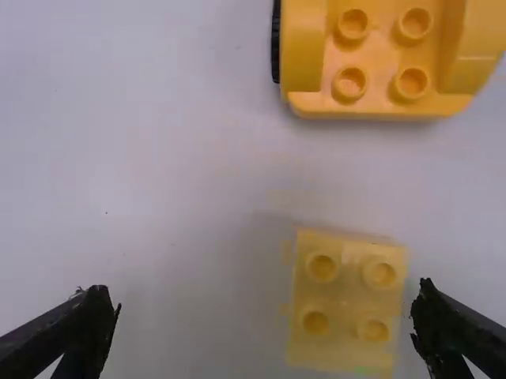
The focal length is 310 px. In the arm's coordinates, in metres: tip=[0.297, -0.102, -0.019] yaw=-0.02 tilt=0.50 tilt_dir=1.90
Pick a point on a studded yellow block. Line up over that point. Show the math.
Studded yellow block: pixel (345, 303)
Going straight down, the gripper lands at: (270, 287)
Offset right in the image ≈ 0.025 m
Offset up in the image ≈ 0.001 m
Image right, in the arm's axes = (cos(yaw), sin(yaw)) = (cos(-0.02), sin(-0.02)) = (1.000, -0.020)
Image up, in the arm's axes = (-sin(yaw), cos(yaw)) = (0.020, 1.000)
Move = offset right · image right + offset up · image up = 0.025 · (1.000, -0.020) + 0.001 · (0.020, 1.000) = (0.025, 0.001) m
New position = tip + move = (0.297, -0.102) + (0.025, 0.001) = (0.322, -0.101) m
Length of the move = √(0.025² + 0.001²) = 0.025 m
Already lined up (within 0.02 m)? 0.025 ≥ 0.02, so no
